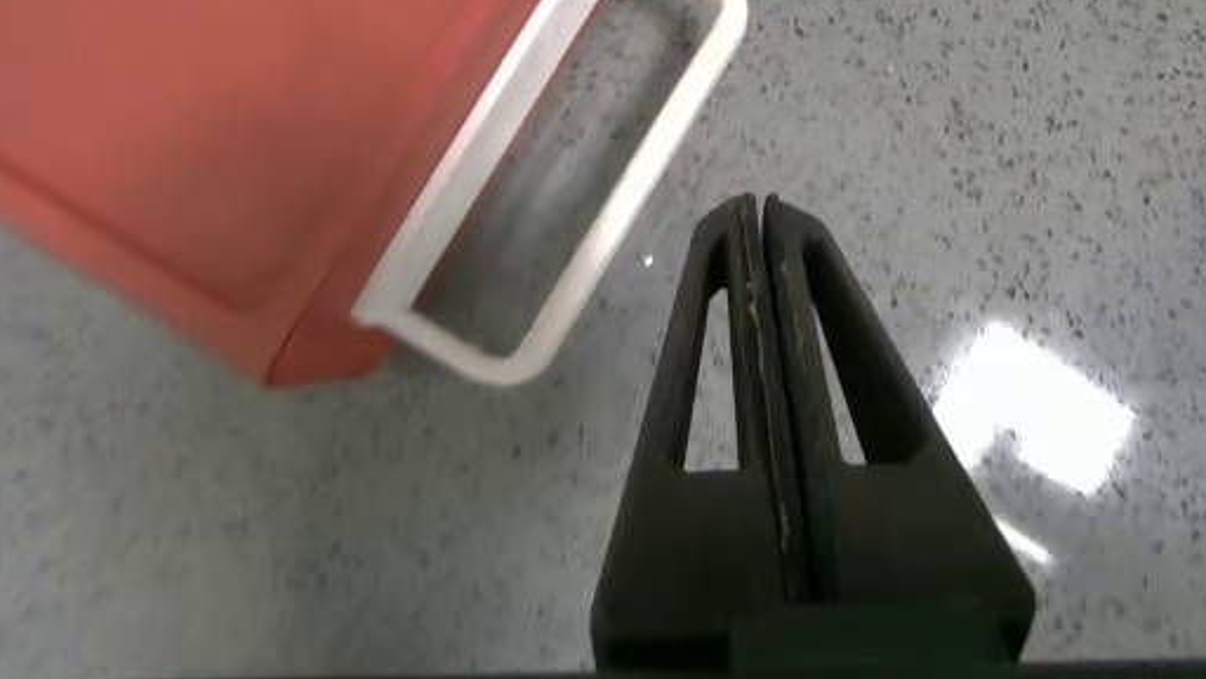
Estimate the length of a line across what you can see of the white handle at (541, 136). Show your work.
True size ≈ 5.7 cm
Edges: (478, 99), (646, 199)
Size in the image = √((646 - 478)² + (199 - 99)²) = 196 px
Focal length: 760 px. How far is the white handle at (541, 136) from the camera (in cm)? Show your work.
Distance from the camera = focal length · true size / size in the image = 760 · 5.7 / 196 = 22.1 cm
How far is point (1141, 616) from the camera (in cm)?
26.0
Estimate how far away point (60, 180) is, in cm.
20.4
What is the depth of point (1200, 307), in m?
0.270
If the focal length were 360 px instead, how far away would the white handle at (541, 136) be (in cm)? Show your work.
Distance from the camera = focal length · true size / size in the image = 360 · 5.7 / 196 = 10.5 cm
